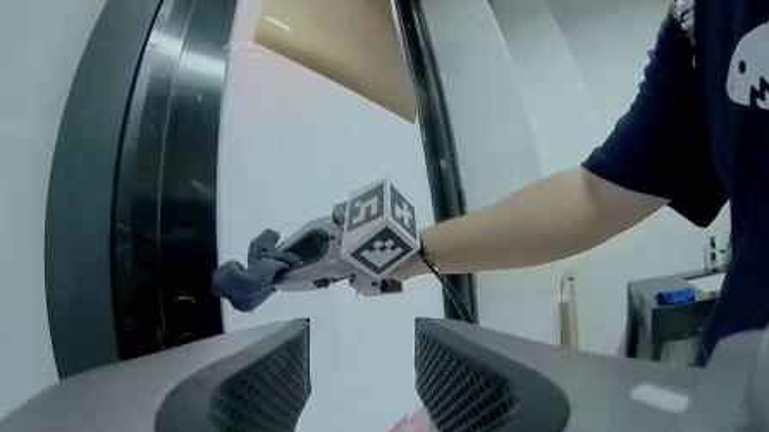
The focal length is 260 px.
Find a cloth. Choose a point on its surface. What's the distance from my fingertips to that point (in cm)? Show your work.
Where the fingertips would meet: at (379, 322), depth ~ 11.0 cm
Cloth: at (252, 284), depth ~ 27.9 cm
Forward = object depth - fingertip depth = 27.9 - 11.0 = 16.9 cm
Right of the fingertips ~ -13.4 cm
Down from the fingertips ~ 4.1 cm
Distance = sqrt(forward**2 + right**2 + down**2) = sqrt(16.9**2 + (-13.4)**2 + 4.1**2) = 22.0 cm
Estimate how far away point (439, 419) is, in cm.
9.3
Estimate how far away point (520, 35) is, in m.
1.257
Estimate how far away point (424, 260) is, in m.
0.307
